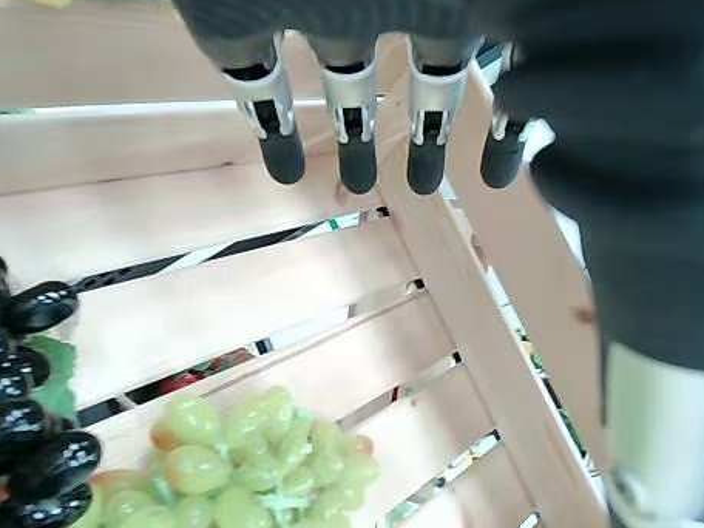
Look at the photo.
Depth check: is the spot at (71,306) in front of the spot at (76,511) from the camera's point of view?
no

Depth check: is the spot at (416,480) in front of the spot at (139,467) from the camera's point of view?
no

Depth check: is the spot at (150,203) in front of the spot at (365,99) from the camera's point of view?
no

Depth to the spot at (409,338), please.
320 mm

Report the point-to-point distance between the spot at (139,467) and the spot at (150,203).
139 mm

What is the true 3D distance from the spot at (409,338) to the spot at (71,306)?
190 mm

